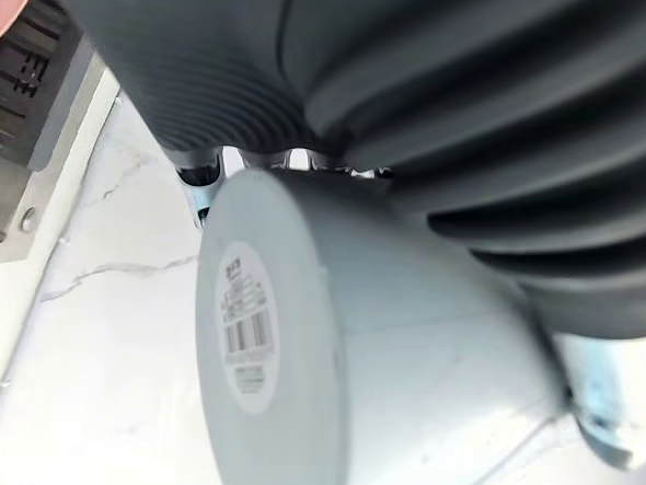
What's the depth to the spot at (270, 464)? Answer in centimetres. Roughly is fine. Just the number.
7
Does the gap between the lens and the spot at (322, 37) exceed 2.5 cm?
Yes
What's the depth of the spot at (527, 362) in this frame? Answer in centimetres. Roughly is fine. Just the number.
7
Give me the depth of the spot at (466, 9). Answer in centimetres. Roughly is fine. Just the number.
4
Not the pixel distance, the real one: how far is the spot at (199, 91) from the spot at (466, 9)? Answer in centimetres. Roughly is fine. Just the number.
5
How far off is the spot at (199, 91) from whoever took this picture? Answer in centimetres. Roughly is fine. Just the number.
7
